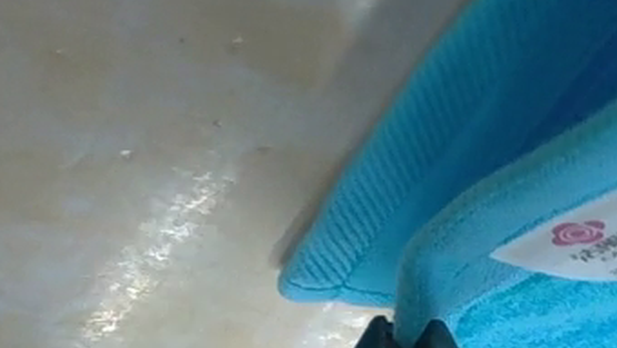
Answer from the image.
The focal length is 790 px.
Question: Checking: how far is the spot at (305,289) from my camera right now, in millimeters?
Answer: 169 millimeters

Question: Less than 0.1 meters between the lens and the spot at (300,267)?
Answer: nope

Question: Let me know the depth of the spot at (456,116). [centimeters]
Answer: 13.6 centimeters

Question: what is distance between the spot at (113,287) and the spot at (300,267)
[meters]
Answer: 0.038 meters

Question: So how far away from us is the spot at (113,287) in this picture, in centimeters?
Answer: 16.4 centimeters

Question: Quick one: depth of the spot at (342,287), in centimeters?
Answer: 16.8 centimeters

